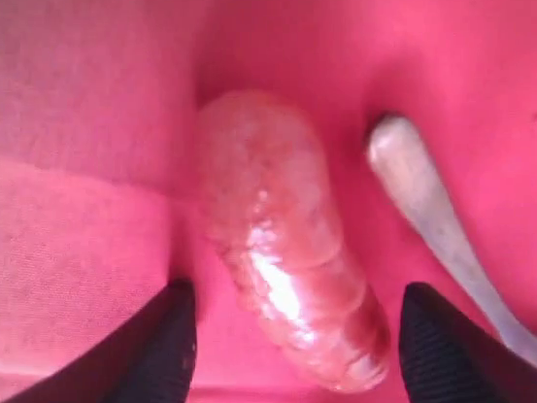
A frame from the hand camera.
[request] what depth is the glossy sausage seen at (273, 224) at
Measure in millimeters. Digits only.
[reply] 92
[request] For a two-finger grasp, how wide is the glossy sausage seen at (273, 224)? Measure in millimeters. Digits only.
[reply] 26
